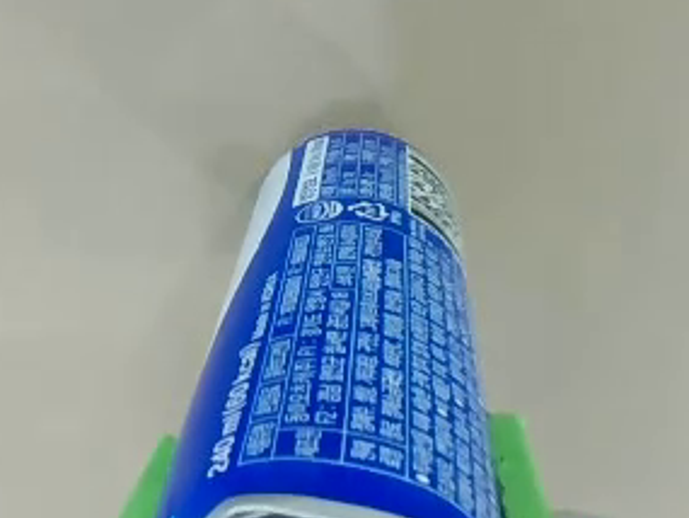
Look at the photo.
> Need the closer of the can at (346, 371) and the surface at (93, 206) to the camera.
can at (346, 371)
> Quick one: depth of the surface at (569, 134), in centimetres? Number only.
20.3
